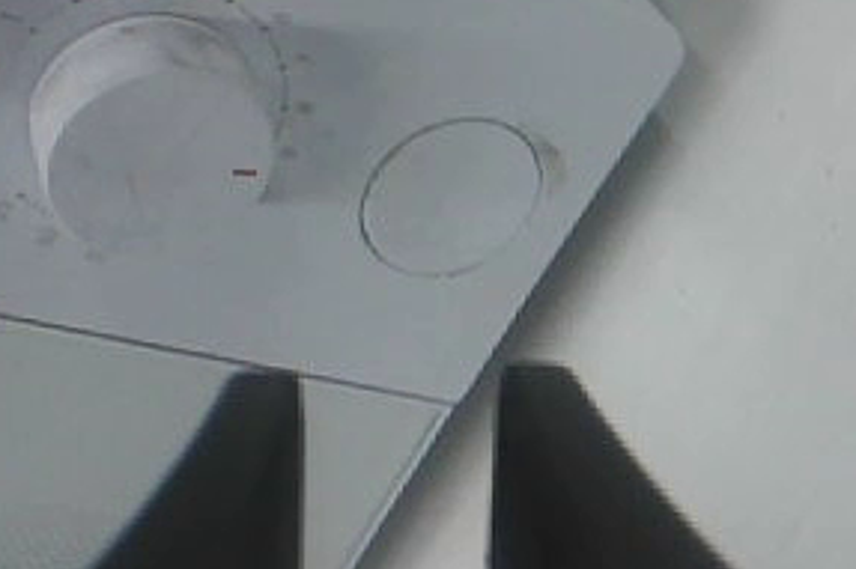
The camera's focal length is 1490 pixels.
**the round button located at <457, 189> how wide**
About 35 millimeters.

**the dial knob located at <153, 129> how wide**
About 36 millimeters.

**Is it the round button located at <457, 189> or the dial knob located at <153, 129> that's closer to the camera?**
The dial knob.

